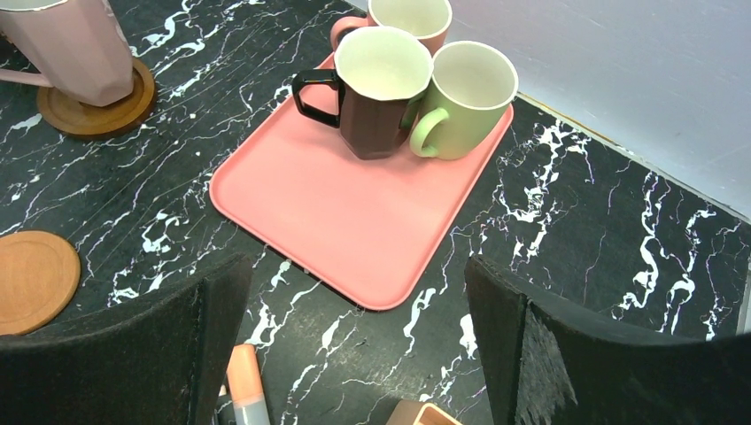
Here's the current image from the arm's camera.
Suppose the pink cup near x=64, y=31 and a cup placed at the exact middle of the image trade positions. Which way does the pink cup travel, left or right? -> right
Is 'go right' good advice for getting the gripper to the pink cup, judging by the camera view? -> no
